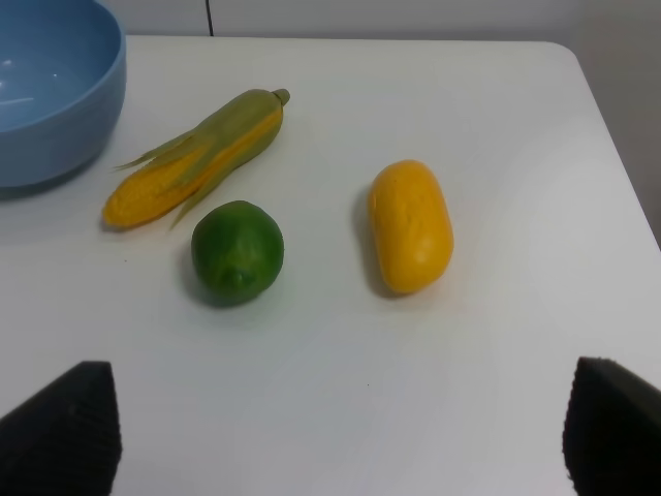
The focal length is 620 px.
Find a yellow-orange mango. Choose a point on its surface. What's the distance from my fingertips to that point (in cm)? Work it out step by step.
Where the fingertips would meet: pixel (352, 411), depth ~ 12.0 cm
Yellow-orange mango: pixel (411, 226), depth ~ 44.1 cm
Ahead = object depth - fingertip depth = 44.1 - 12.0 = 32.1 cm
Right of the fingertips ~ 5.4 cm
Down from the fingertips ~ -4.8 cm
Total distance = sqrt(ahead**2 + right**2 + down**2) = sqrt(32.1**2 + 5.4**2 + (-4.8)**2) = 32.9 cm
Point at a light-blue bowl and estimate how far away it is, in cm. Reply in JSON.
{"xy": [48, 92], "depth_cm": 57.0}
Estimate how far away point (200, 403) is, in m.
0.406
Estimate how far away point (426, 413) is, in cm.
40.0
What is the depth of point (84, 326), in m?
0.444
